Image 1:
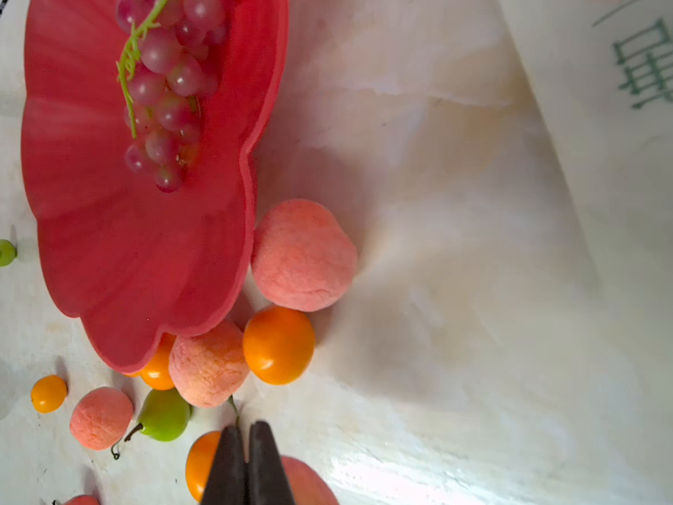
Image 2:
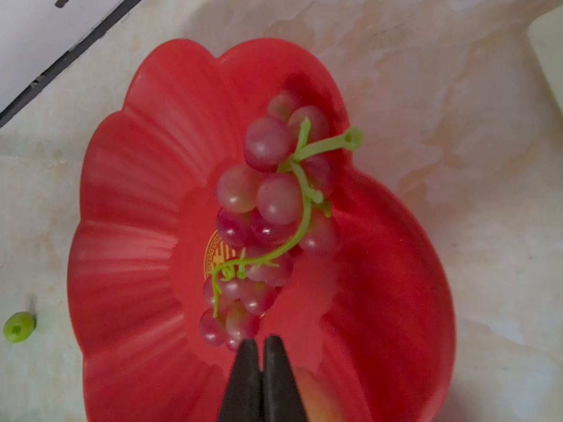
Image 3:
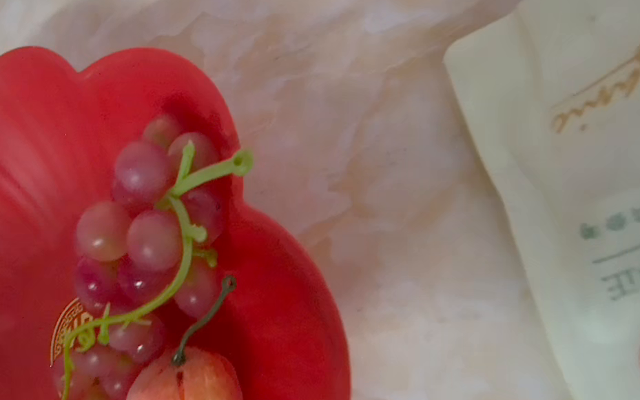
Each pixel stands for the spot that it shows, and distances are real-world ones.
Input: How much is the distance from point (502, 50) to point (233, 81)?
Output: approx. 3.8 in
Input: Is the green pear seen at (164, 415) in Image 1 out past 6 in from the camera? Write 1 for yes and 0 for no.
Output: 1
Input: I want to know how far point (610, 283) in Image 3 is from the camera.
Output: approx. 6.1 in
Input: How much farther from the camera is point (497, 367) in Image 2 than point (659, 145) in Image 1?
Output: 1.3 in
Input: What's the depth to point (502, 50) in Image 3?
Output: approx. 6.4 in
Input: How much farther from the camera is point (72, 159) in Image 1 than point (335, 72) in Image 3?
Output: 2.5 in
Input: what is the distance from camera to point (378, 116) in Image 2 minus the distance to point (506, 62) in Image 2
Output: approx. 1.2 in
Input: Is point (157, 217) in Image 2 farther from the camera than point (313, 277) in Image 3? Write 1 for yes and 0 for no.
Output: 1
